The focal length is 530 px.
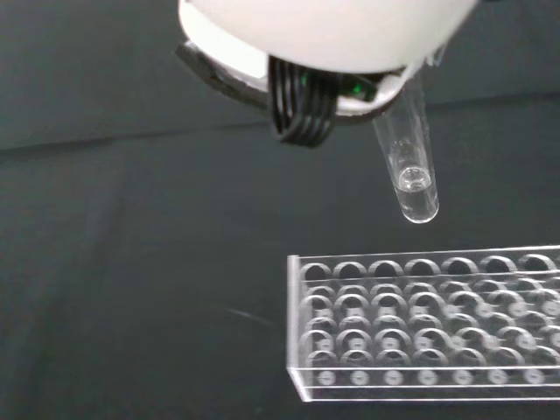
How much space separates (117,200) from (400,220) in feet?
0.895

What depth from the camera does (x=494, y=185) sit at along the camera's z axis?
1.531 ft

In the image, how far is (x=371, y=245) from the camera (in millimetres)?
454

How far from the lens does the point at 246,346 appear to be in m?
0.421

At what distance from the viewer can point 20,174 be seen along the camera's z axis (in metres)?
0.571

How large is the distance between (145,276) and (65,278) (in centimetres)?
7.6

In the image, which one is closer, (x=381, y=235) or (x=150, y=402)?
(x=150, y=402)

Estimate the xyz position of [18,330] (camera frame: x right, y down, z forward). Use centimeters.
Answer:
(-22.6, 10.3, 46.3)

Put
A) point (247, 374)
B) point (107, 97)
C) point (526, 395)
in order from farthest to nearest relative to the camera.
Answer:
point (107, 97), point (247, 374), point (526, 395)

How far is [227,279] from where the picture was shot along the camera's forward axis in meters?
0.457

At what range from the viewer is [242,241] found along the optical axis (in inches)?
18.79

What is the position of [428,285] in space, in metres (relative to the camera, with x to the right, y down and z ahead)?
(0.115, 0.059, 0.422)

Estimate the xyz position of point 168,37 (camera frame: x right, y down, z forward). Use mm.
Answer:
(-141, -215, 664)

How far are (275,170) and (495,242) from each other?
0.208m

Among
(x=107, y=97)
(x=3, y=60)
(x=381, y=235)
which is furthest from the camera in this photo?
(x=3, y=60)

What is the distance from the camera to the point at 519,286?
0.410 m

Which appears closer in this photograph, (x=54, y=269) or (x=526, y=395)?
(x=526, y=395)

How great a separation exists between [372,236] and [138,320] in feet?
0.688

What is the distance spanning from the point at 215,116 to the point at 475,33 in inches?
11.50

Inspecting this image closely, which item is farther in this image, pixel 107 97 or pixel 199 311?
pixel 107 97

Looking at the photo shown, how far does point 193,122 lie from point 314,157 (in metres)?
0.144

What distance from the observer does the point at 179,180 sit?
530mm

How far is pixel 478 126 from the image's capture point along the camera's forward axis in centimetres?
50.7
